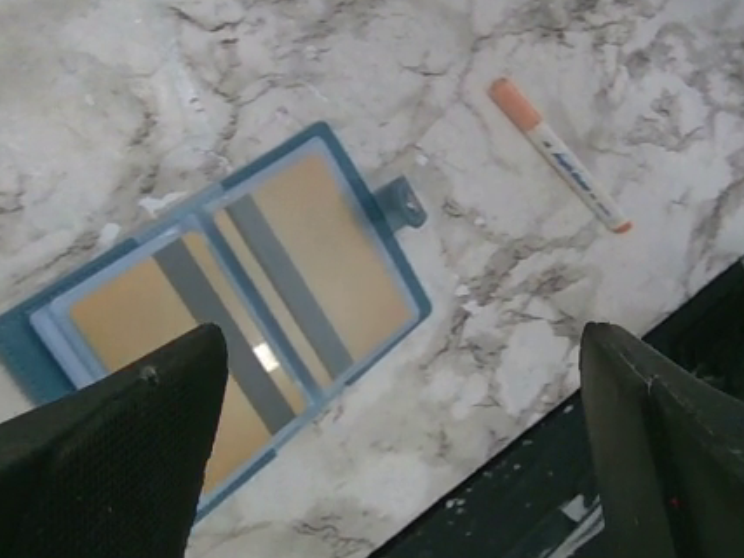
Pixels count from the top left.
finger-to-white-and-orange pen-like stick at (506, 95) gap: 272 mm
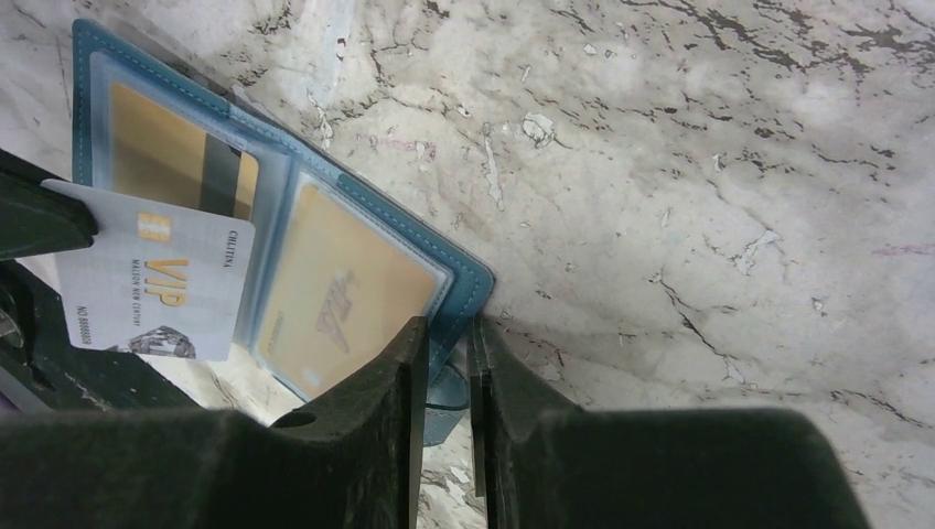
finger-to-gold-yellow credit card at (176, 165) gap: 107 mm
